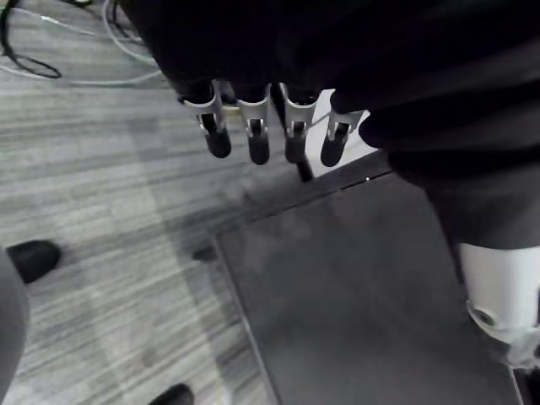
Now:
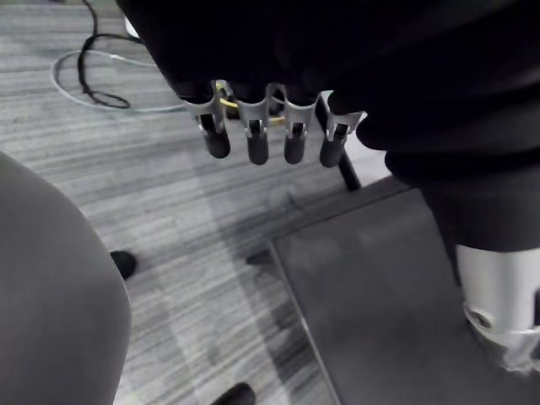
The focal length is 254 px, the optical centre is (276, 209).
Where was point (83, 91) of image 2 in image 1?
[4, 54]
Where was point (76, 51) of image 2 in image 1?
[1, 8]
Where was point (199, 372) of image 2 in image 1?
[131, 374]
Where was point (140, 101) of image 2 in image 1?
[75, 72]
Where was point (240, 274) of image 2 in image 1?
[185, 270]
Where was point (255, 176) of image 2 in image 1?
[209, 166]
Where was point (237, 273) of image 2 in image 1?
[182, 269]
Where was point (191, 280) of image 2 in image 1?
[127, 275]
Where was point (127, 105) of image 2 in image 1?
[58, 75]
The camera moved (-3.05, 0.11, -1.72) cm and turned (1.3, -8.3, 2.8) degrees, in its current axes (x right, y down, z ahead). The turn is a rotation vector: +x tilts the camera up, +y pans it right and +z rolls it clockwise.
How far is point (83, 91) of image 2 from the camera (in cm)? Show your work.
Match in image 1: (4, 54)
Lens distortion: too large to triangulate
Depth by eye ≈ 64.0 cm
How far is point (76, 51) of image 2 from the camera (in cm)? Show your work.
Match in image 1: (1, 8)
Lens distortion: too large to triangulate
Depth by eye ≈ 65.7 cm
